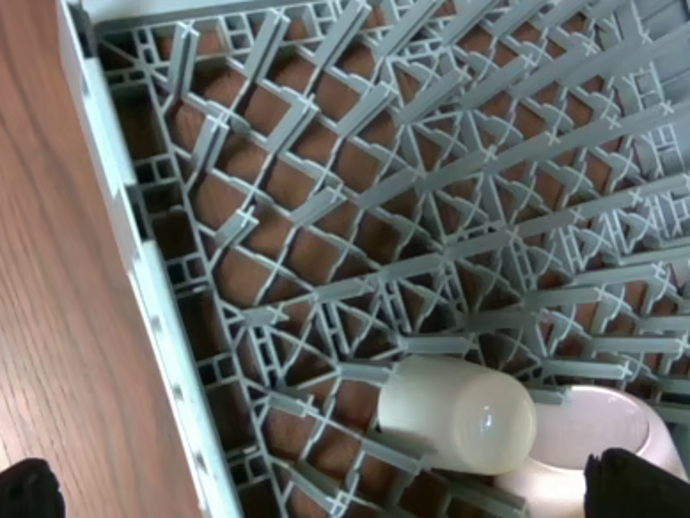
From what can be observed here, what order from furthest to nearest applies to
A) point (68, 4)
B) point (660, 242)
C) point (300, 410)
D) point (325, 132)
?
point (660, 242) > point (325, 132) > point (300, 410) > point (68, 4)

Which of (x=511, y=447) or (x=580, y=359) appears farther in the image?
(x=580, y=359)

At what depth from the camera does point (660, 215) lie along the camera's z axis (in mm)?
521

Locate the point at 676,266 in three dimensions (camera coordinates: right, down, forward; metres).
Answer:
(0.292, 0.007, 0.522)

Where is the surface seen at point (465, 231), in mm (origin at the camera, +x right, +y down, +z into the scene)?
(91, -21, 446)

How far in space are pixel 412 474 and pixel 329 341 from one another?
4.35 inches

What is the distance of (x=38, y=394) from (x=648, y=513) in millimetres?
356

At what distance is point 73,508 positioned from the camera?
1.112 ft

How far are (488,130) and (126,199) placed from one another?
0.300 m

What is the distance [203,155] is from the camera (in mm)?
380

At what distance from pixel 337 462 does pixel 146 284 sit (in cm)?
19.0

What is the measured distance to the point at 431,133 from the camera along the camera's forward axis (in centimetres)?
44.7

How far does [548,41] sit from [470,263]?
216 mm

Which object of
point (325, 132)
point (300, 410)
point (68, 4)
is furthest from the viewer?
point (325, 132)

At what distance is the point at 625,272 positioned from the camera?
0.485 meters

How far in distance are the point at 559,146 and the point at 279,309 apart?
273 mm

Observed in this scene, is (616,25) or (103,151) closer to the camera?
(103,151)

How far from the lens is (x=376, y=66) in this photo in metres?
0.441

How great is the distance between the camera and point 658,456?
13.75 inches

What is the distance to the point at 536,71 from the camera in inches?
19.11

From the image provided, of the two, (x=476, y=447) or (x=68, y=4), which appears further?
(x=476, y=447)

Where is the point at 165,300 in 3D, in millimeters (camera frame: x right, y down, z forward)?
(-89, 21, 280)

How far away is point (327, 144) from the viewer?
0.422 metres
